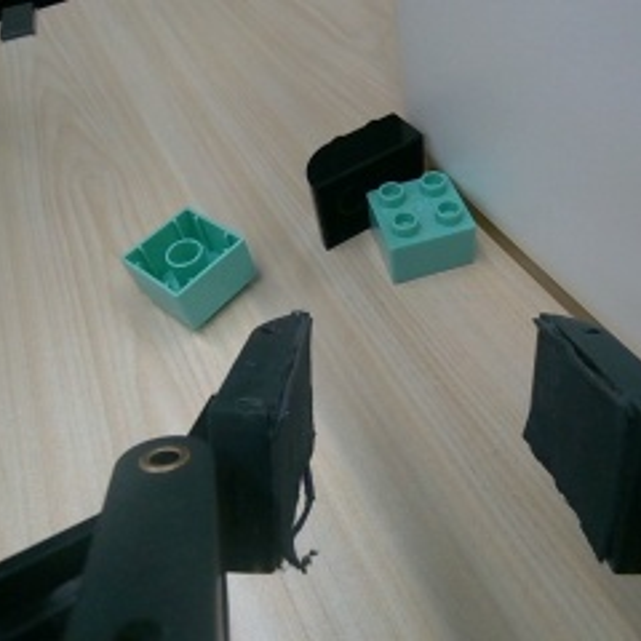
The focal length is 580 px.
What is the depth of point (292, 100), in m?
0.293
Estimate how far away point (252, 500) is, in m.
0.070
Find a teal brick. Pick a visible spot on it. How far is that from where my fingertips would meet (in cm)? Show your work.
Where the fingertips would meet: at (418, 354), depth ≈ 11.2 cm
Teal brick: at (423, 223), depth ≈ 20.4 cm
Ahead = object depth - fingertip depth = 20.4 - 11.2 = 9.2 cm
Right of the fingertips ≈ 0.9 cm
Down from the fingertips ≈ -4.1 cm
Total distance = sqrt(ahead^2 + right^2 + down^2) = sqrt(9.2^2 + 0.9^2 + (-4.1)^2) = 10.1 cm
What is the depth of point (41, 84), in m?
0.327
